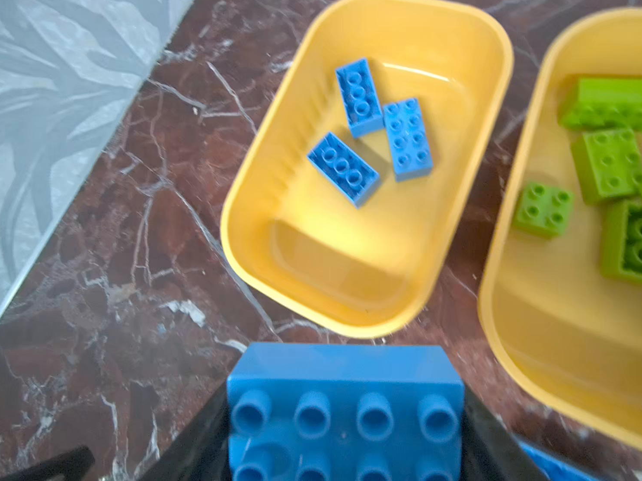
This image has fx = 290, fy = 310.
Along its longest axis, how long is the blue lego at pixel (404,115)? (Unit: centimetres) 6.7 cm.
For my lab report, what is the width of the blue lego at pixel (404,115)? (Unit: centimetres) 3.2 cm.
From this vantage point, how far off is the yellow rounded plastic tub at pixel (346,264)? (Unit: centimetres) 25.9 cm.
